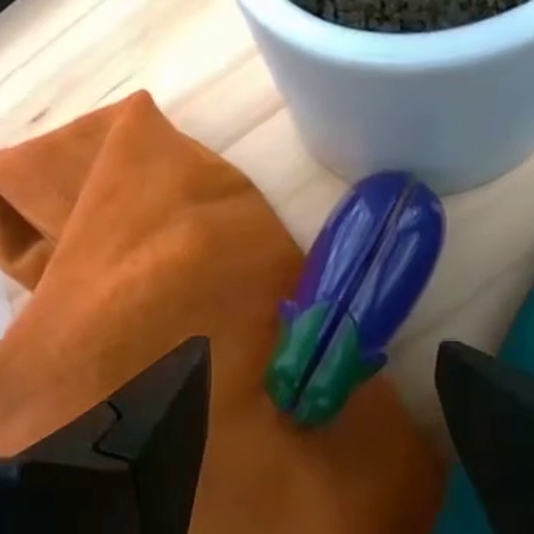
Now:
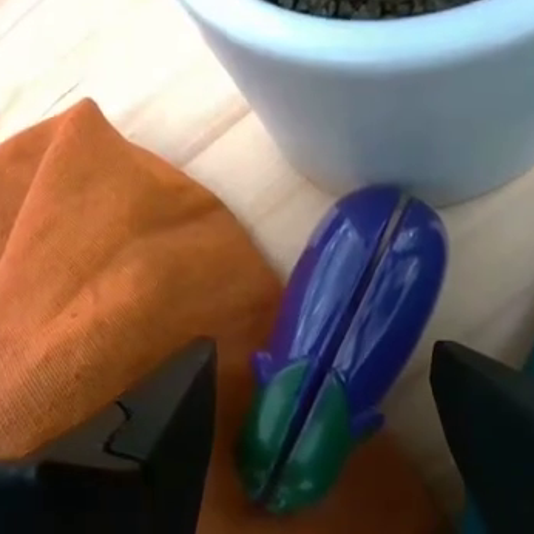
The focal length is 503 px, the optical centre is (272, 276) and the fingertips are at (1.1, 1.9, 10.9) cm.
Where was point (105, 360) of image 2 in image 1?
[158, 303]
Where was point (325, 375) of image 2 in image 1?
[340, 320]
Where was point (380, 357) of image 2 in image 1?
[386, 309]
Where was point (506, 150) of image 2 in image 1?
[499, 147]
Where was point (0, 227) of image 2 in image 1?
[65, 195]
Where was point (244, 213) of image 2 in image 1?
[271, 196]
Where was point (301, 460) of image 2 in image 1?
[319, 383]
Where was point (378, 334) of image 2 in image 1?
[385, 291]
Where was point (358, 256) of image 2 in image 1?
[369, 230]
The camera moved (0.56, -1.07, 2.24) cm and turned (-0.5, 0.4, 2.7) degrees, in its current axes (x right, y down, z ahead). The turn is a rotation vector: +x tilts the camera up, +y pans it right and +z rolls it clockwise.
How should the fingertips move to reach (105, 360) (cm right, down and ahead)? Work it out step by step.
In image 1: (158, 303)
Lens distortion: small
Corrected for the turn = (158, 303) rotated by (0.5, -0.4, -2.7) degrees = (156, 304)
Disparity in y = 304 - 360 = -56 px
Pixels from centre = 304 - 276 = 28 px
Depth = (focal length · move down - pixels from centre · move ahead) / disparity = (503 · (-1.07) - 28 · 2.24) / (-56) = (-538.21 - 62.72) / (-56) = -600.93 / (-56) = 10.7 cm
Right of the camera = (x - centre x) · depth / focal length = (105 - 272) · 10.7 / 503 = -3.6 cm
Down from the camera = (y - centre y) · depth / focal length = (360 - 276) · 10.7 / 503 = 1.8 cm
Offset = (right, down, depth) - fingertips = (-3.6, 1.8, 10.7) - (1.1, 1.9, 10.9) = (-4.7, -0.1, -0.2) cm
Between the fingers? maybe
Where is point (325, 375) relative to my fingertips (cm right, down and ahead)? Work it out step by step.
In image 1: (340, 320)
Lens distortion: small
Corrected for the turn = (340, 320) rotated by (0.5, -0.4, -2.7) degrees = (338, 312)
Disparity in y = 312 - 375 = -63 px
Pixels from centre = 312 - 276 = 36 px
Depth = (focal length · move down - pixels from centre · move ahead) / disparity = (503 · (-1.07) - 36 · 2.24) / (-63) = (-538.21 - 80.64) / (-63) = -618.85 / (-63) = 9.8 cm
Right of the camera = (x - centre x) · depth / focal length = (325 - 272) · 9.8 / 503 = 1.0 cm
Down from the camera = (y - centre y) · depth / focal length = (375 - 276) · 9.8 / 503 = 1.9 cm
Offset = (right, down, depth) - fingertips = (1.0, 1.9, 9.8) - (1.1, 1.9, 10.9) = (-0.1, 0.0, -1.1) cm
Between the fingers? yes
